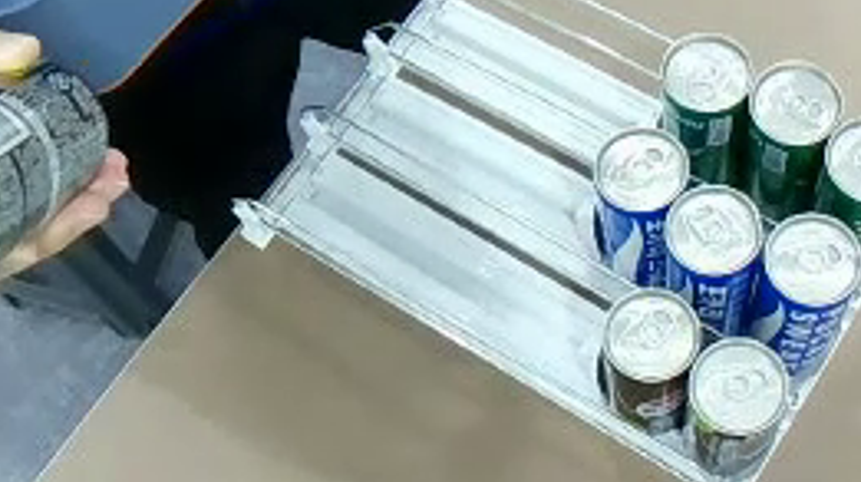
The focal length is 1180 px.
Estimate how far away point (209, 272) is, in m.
0.815
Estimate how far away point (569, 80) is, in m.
0.805
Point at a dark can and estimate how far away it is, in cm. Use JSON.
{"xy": [651, 328], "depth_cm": 61.3}
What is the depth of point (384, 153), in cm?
81.4
